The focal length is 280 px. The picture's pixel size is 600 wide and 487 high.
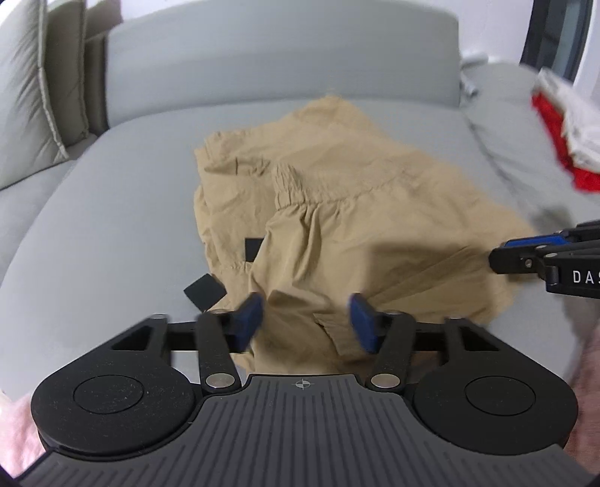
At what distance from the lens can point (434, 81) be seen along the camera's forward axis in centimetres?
48.7

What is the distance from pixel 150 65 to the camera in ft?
1.50

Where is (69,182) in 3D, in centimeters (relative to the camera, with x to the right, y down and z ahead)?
(-48.0, -11.9, 40.8)

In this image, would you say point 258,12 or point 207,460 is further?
point 258,12

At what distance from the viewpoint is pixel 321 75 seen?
1.603ft

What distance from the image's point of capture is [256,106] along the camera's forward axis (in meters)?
0.51

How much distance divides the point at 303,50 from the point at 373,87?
161 millimetres

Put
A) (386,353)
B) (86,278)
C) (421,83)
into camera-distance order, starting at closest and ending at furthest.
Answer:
1. (386,353)
2. (86,278)
3. (421,83)

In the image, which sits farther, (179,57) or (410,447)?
(179,57)

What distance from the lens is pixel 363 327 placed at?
10.7 cm

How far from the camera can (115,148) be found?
46.5 cm

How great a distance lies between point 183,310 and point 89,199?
0.32m

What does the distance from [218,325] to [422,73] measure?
2.027 ft

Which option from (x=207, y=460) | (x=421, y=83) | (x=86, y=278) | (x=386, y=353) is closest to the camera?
(x=207, y=460)

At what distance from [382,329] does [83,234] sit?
1.373ft

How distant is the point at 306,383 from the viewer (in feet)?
0.20

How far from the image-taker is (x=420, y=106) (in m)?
0.52

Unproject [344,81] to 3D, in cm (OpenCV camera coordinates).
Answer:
(8.0, -32.1, 49.5)

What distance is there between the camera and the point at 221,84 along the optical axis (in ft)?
1.61

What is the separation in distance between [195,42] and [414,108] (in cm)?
48.8

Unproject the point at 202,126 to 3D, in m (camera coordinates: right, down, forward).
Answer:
(-0.194, -0.217, 0.475)

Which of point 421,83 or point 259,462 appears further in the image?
point 421,83

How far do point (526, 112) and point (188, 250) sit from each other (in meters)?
0.66
